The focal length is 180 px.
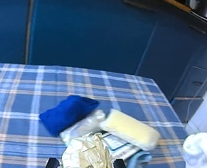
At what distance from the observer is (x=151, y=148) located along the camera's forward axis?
23.4 centimetres

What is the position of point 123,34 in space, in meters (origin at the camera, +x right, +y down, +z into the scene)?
(0.075, -0.189, 0.653)

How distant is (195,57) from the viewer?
3.009 feet

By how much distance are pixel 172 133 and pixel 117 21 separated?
43.8 cm

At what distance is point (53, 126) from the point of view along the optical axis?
0.791 feet

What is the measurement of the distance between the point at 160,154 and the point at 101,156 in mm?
213

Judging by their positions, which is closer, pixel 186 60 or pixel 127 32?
pixel 127 32

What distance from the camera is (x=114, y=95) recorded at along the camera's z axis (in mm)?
382

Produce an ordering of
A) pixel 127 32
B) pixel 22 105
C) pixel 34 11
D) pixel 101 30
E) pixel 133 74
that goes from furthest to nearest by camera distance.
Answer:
1. pixel 133 74
2. pixel 127 32
3. pixel 101 30
4. pixel 34 11
5. pixel 22 105

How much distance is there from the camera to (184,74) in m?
0.964

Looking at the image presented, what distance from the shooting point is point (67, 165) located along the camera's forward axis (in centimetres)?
8.7

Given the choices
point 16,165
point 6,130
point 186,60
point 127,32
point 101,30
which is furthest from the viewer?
point 186,60

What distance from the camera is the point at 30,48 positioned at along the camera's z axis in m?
0.538

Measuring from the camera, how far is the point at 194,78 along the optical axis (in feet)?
3.394

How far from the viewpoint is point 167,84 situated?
952mm

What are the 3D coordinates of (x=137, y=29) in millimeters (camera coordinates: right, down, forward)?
(132, -215, 665)

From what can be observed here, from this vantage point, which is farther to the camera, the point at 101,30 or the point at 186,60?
the point at 186,60

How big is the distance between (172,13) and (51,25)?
0.496 metres

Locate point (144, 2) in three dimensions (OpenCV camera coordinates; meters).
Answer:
(0.155, -0.308, 0.606)

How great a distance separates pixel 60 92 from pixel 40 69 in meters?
0.095

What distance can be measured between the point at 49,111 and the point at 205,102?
4.330 feet

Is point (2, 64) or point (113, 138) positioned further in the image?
point (2, 64)

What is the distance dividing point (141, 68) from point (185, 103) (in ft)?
1.869
